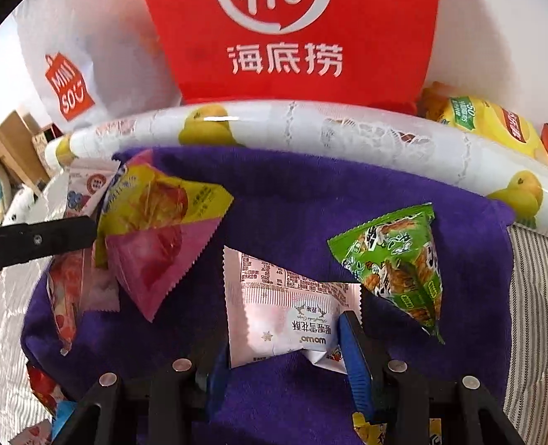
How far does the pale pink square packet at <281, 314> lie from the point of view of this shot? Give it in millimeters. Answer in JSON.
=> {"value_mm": 101}
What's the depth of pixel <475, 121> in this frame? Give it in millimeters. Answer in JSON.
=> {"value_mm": 173}
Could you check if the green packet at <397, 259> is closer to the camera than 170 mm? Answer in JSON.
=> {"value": true}
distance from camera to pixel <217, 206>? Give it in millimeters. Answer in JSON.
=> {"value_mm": 184}
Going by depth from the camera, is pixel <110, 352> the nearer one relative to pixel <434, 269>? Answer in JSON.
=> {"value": false}
